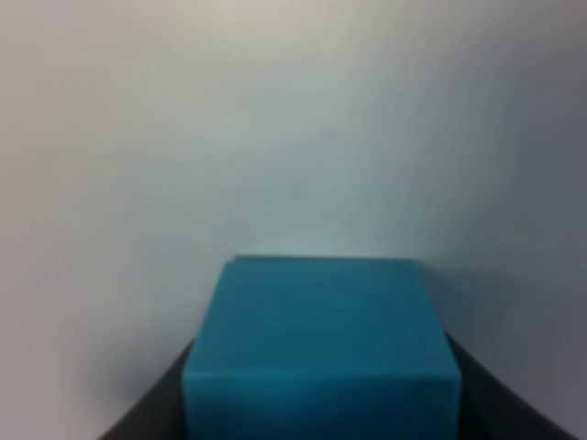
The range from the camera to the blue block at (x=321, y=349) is 0.103 m.
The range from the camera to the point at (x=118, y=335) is 0.142 m.
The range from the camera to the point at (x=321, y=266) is 0.130 m.
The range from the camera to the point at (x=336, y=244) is 0.130 m.
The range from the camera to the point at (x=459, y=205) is 0.125 m.
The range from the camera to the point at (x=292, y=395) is 0.099 m.
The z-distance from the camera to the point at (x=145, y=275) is 0.135 m.
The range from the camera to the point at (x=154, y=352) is 0.142 m.
